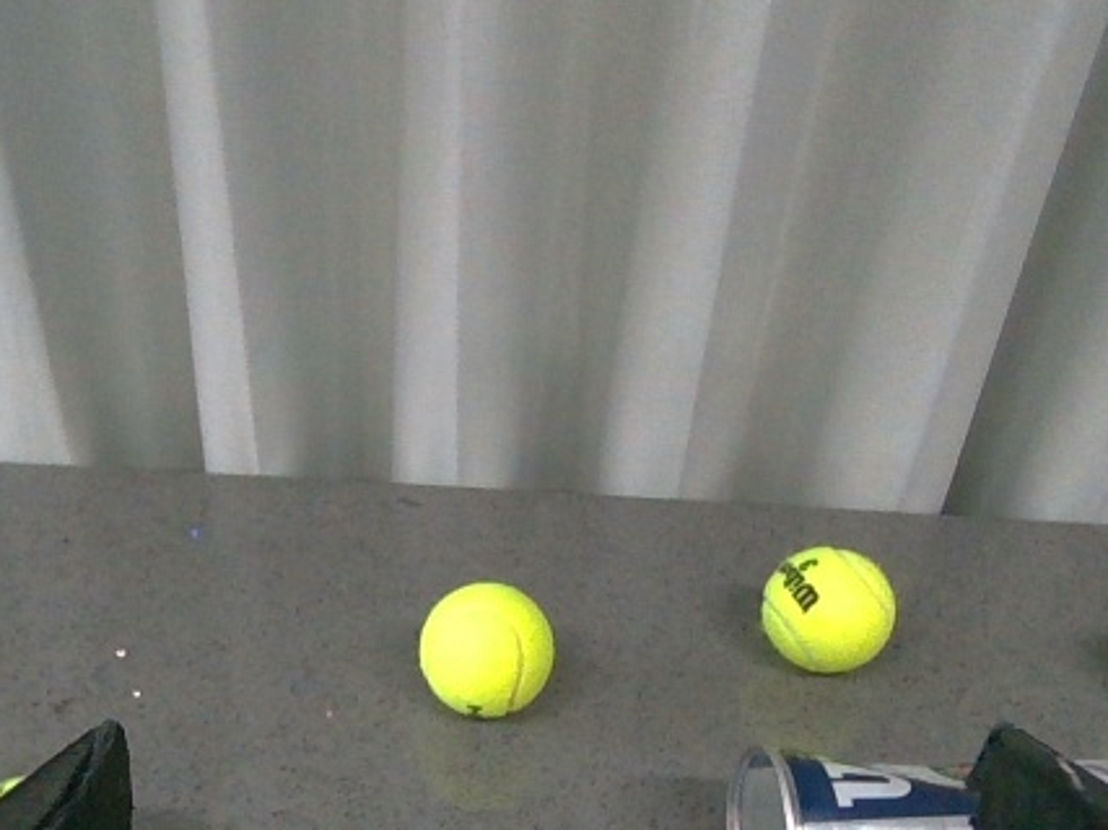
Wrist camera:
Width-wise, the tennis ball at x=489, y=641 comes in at 6.5 cm.
